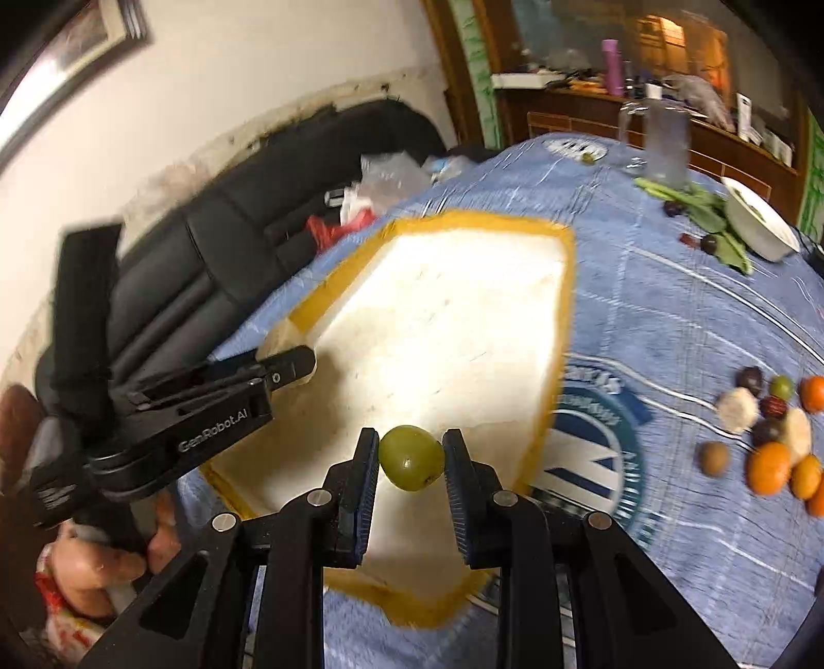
depth to the small green fruit at [410, 456] - 11.2 centimetres
the small green fruit at [410, 456] width (real) - 2.4 centimetres
